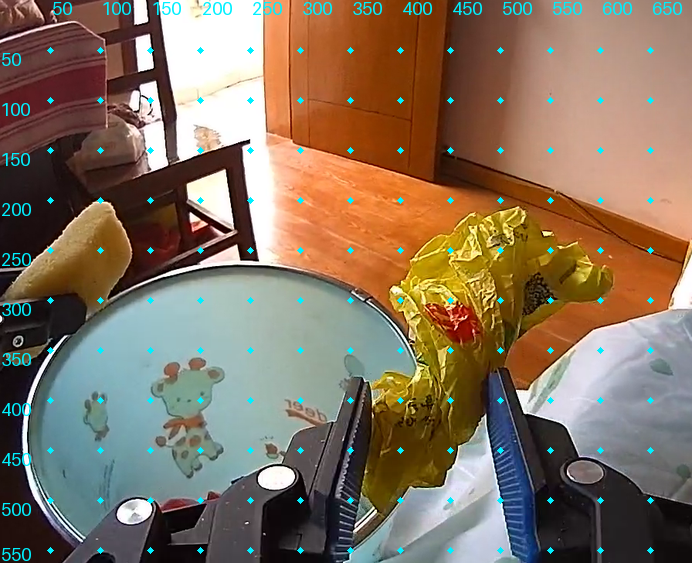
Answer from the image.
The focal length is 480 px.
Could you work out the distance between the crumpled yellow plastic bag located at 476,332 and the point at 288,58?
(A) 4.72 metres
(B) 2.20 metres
B

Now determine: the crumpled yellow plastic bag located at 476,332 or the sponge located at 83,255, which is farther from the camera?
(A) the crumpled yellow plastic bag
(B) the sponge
B

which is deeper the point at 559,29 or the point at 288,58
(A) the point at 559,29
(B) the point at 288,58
B

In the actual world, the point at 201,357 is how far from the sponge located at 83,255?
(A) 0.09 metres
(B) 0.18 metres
B

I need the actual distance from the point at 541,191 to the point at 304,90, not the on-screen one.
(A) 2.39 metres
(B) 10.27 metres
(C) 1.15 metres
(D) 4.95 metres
C

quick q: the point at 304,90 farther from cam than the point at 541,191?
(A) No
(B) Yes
B

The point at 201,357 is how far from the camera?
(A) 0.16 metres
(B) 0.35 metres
B

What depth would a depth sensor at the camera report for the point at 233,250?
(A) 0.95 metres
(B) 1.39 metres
B

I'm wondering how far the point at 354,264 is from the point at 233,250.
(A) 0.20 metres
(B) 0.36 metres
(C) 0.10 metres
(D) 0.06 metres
B

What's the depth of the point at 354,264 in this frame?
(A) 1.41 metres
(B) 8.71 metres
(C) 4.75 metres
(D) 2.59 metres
A

